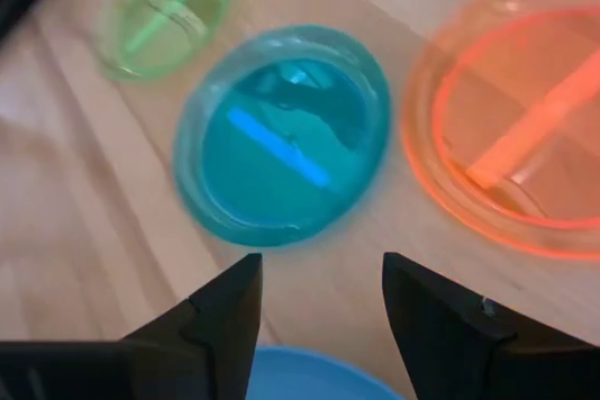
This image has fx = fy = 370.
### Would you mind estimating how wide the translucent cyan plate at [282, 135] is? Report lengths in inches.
6.2

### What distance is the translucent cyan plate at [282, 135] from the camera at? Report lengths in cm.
24.8

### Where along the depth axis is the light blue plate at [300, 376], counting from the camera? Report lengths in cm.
18.6

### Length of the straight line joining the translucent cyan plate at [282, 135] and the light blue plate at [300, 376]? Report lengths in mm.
149

